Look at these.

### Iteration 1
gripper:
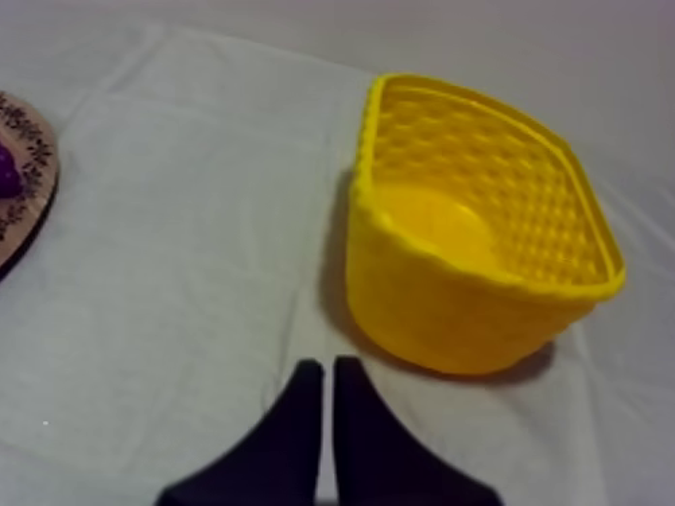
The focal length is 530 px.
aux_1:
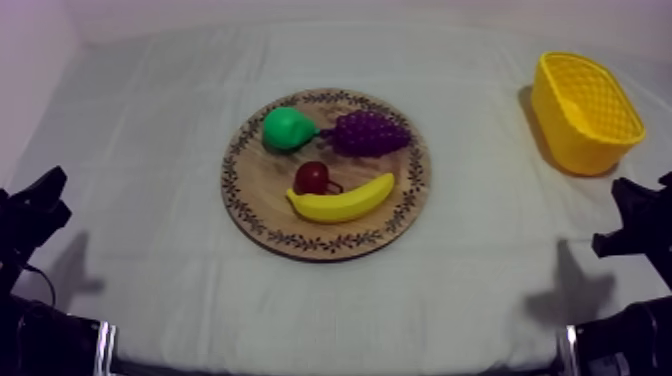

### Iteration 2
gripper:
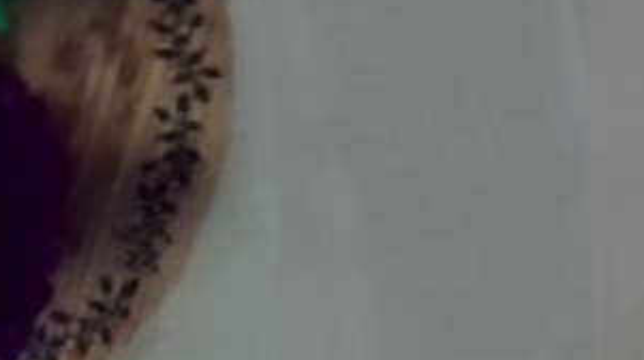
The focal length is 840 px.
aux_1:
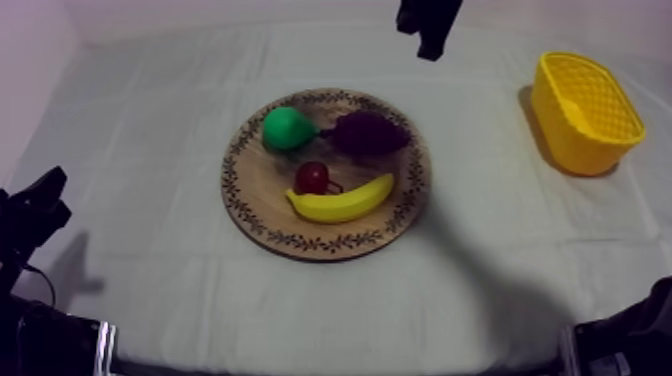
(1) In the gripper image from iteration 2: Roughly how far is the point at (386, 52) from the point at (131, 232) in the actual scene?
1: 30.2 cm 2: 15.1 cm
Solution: 2
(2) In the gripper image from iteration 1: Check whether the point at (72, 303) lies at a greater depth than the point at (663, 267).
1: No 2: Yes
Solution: 1
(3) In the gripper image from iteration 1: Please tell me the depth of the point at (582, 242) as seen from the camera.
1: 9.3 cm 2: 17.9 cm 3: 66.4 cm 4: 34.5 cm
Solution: 4
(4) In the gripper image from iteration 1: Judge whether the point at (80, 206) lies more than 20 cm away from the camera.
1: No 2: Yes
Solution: 2
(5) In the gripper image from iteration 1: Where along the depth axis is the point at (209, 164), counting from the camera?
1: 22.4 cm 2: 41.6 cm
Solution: 2
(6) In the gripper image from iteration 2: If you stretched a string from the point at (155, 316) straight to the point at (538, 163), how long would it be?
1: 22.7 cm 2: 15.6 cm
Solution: 1
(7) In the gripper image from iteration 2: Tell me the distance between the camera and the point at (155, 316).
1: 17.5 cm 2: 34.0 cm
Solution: 2
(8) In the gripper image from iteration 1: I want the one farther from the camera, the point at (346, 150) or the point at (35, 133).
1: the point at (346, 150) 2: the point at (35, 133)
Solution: 1
